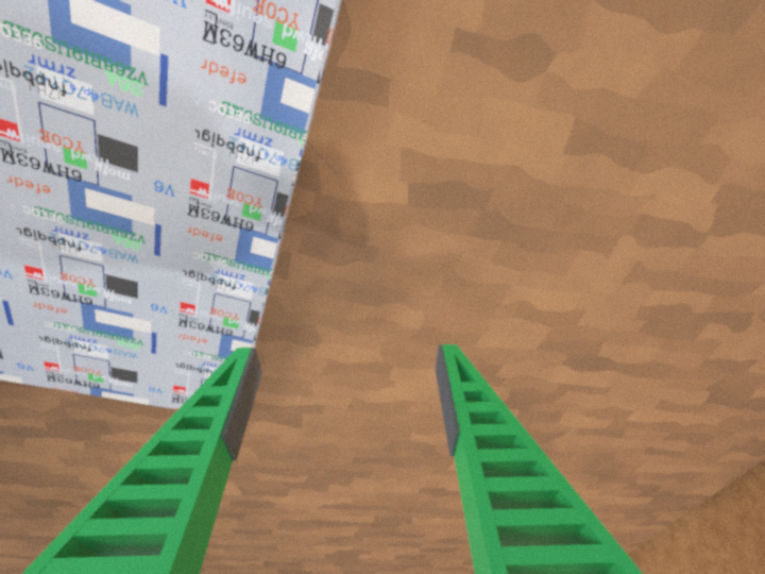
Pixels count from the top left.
Measured against the claw, the book at column 147, row 183 lies left.
The left/right gap between the gripper fingers and the point at column 44, row 289 measures six inches left.
Right now, the point at column 96, row 382 is seven inches from the gripper tips.
